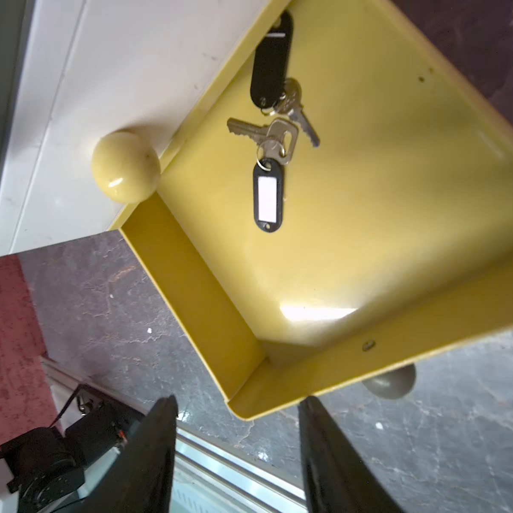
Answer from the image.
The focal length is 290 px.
Is the black tag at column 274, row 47 over to the right of my hand?
[a] No
[b] Yes
b
Which way must the white label move to reach the pale yellow knob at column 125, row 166, left or right?
[a] right
[b] left
b
i need to know: does the pale yellow knob go farther from the camera or closer to the camera when it's moved to the black tag?
[a] closer
[b] farther
b
Taking the black tag as the starting point, is the pale yellow knob up or down in the frame?
[a] up
[b] down
b
If the gripper picked up the white label, would it bring it closer to the camera or farther from the camera to place it at the pale yellow knob?
[a] closer
[b] farther
a
Ignoring left and right, is the white label up or down from the black tag in the picture?
[a] up
[b] down
b
